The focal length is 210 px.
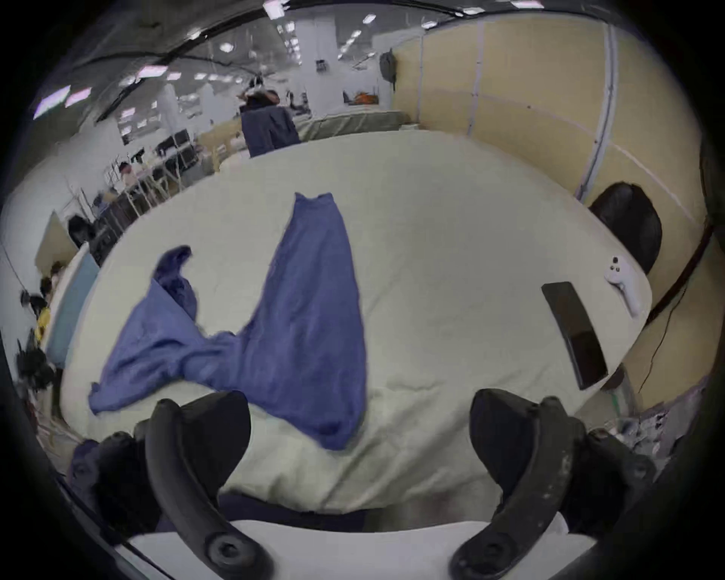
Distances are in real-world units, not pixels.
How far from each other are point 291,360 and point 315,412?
0.199 ft

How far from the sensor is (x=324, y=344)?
0.733 feet

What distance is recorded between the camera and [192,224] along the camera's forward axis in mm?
482

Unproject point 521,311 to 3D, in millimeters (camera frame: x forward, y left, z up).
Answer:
(230, -207, -27)

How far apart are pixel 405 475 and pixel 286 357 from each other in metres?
0.170

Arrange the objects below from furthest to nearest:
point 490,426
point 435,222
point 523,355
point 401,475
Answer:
point 435,222
point 523,355
point 401,475
point 490,426

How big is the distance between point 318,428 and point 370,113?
215.0 cm

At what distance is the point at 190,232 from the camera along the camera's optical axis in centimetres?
45.5

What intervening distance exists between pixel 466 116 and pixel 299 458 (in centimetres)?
194.1

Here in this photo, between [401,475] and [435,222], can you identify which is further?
[435,222]

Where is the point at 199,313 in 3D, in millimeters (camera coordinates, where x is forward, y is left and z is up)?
(281, 263, -38)

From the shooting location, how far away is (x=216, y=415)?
63 mm

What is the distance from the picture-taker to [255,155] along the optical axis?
880mm

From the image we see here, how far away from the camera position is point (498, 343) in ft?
0.691

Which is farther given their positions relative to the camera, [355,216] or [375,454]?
[355,216]

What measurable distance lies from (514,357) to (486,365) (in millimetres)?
38

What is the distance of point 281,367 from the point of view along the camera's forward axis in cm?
20.9

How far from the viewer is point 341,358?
219 mm

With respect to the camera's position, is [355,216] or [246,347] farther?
[355,216]

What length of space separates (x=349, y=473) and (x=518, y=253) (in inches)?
14.97

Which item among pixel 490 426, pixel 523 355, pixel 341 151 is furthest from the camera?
pixel 341 151

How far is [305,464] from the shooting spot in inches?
6.21

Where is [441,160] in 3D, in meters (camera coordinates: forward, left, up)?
(0.549, -0.242, 0.398)
